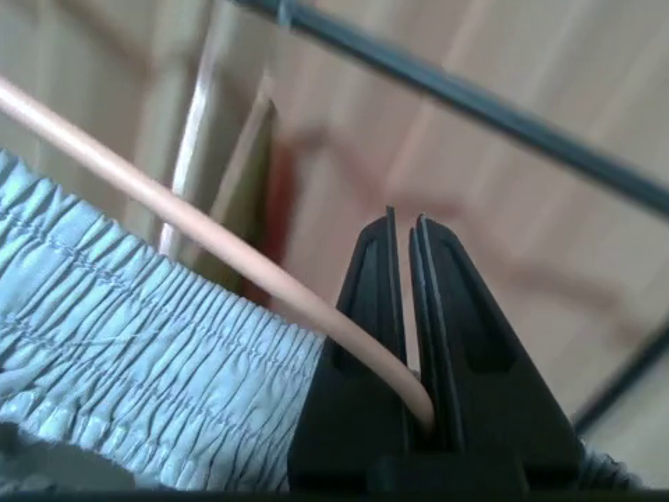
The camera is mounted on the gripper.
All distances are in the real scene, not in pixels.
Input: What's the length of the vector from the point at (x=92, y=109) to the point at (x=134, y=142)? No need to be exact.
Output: about 0.06 m
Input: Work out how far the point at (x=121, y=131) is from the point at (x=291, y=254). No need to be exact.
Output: about 0.28 m
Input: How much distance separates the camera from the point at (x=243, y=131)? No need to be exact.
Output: about 0.56 m
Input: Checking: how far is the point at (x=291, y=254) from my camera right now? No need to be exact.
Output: about 0.64 m
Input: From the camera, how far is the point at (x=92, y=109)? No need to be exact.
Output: about 0.62 m
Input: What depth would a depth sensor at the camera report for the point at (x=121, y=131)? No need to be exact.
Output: about 0.63 m
